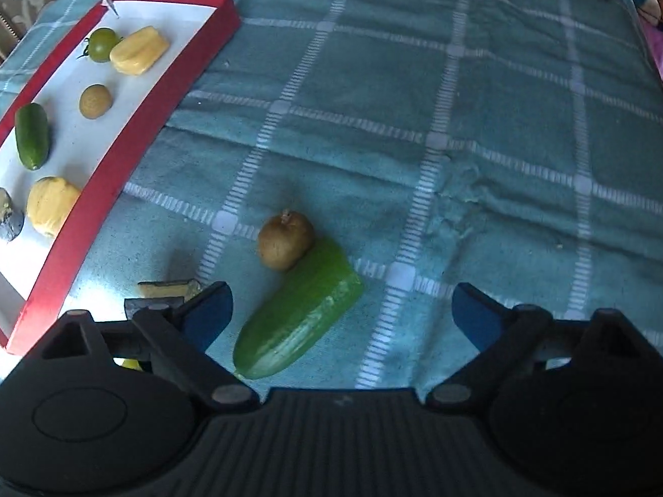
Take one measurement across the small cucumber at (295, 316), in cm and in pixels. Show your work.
Physical size ≈ 2.9 cm
Edges: (273, 295), (318, 338)
Apparent size = √((318 - 273)² + (338 - 295)²) = 62 px
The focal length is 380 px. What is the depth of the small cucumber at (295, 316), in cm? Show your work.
Distance = focal length · physical size / apparent size = 380 · 2.9 / 62 = 17.8 cm
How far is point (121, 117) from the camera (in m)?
0.260
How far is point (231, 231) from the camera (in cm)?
21.0
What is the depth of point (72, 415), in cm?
4.6
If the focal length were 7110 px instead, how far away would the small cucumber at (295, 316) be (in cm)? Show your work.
Distance = focal length · physical size / apparent size = 7110 · 2.9 / 62 = 332.6 cm
